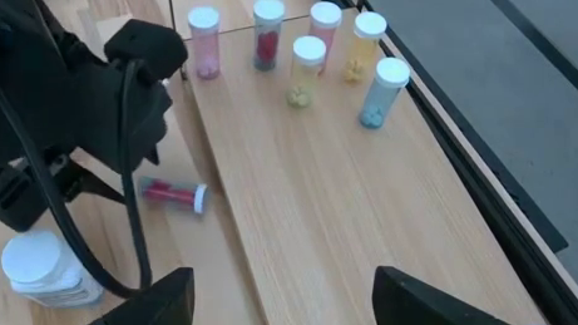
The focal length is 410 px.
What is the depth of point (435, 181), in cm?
34.7
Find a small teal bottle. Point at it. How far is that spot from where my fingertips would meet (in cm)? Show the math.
Where the fingertips would meet: pixel (290, 285), depth: about 10.9 cm
Small teal bottle: pixel (391, 77), depth: about 31.4 cm
Ahead = object depth - fingertip depth = 31.4 - 10.9 = 20.5 cm
Right of the fingertips: about 9.8 cm
Down from the fingertips: about -12.5 cm
Distance = sqrt(ahead^2 + right^2 + down^2) = sqrt(20.5^2 + 9.8^2 + (-12.5)^2) = 25.9 cm
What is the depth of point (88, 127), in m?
0.24
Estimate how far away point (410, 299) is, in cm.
8.4
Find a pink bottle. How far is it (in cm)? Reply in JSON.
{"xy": [325, 11], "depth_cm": 34.0}
